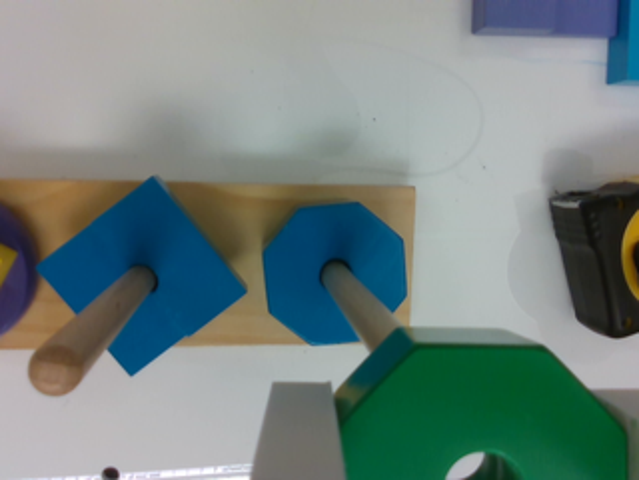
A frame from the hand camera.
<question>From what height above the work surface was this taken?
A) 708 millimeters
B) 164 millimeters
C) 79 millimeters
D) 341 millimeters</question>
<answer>D</answer>
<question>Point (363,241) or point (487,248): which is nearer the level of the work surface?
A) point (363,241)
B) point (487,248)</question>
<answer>B</answer>
